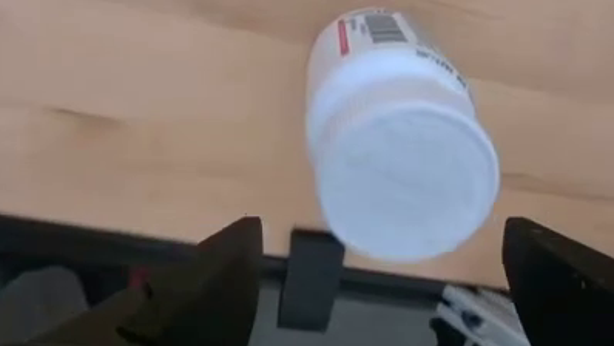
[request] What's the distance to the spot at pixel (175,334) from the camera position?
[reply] 6.6 centimetres
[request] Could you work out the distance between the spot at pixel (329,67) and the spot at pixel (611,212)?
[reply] 16.8 centimetres
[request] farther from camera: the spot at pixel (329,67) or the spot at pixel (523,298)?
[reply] the spot at pixel (329,67)
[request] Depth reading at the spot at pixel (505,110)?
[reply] 20.5 centimetres
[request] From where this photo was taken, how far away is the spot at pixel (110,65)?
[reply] 20.1 centimetres
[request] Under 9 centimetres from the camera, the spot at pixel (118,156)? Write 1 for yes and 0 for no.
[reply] 0
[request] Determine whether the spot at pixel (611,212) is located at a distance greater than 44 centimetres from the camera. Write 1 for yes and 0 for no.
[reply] 0
